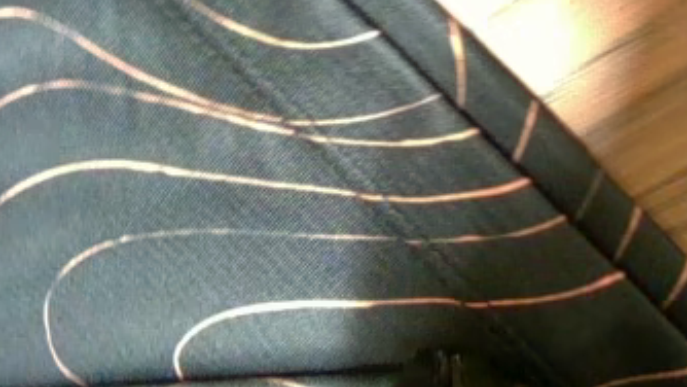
- Depth to the spot at <107, 301>, please. In centimeters, please.
- about 12.9 cm
- whether the spot at <212, 219> is farther from the viewer than the spot at <554, 278>
Answer yes or no.
- yes
- depth of the spot at <301, 79>
In centimeters, please.
- about 9.9 cm
- What distance is there between the spot at <301, 79> and the spot at <107, 301>? In centimeters, please.
- about 5.8 cm
- Give me the range from the camera to the spot at <377, 149>. In centimeters, please.
- about 9.6 cm
